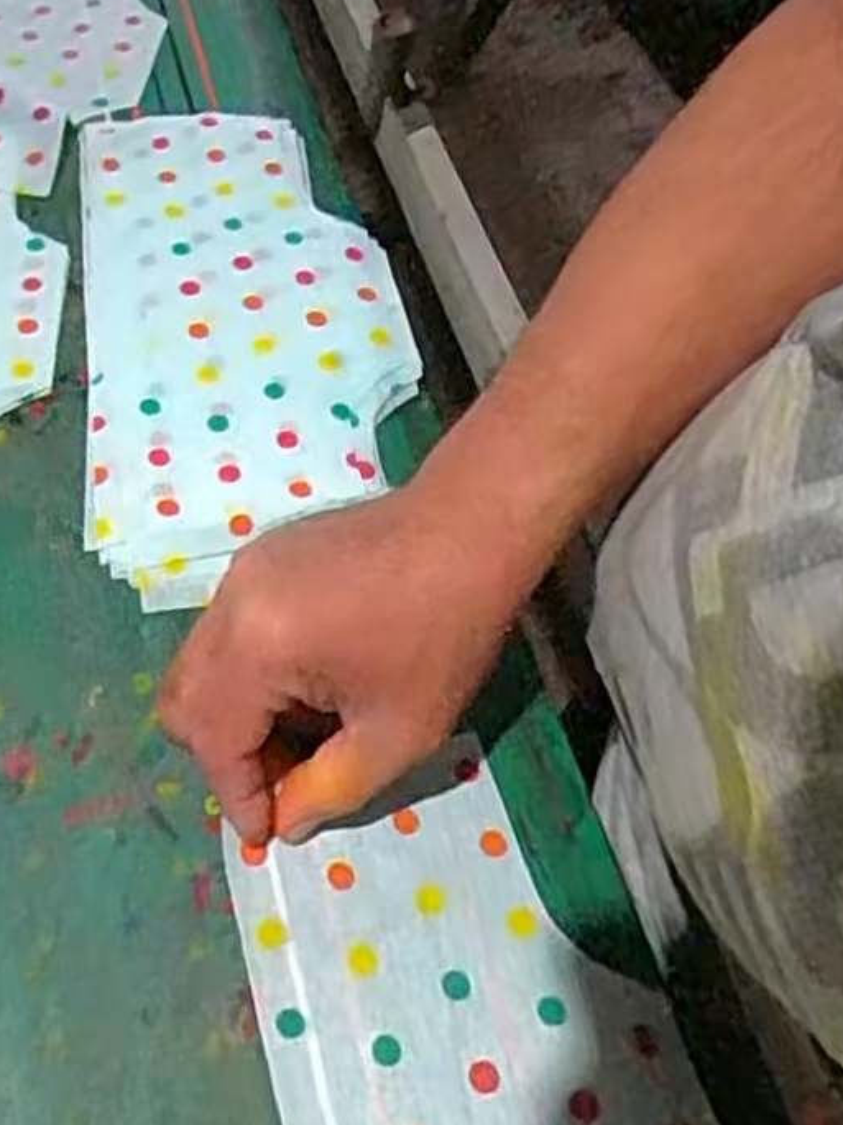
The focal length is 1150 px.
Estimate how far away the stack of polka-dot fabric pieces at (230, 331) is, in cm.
54.9
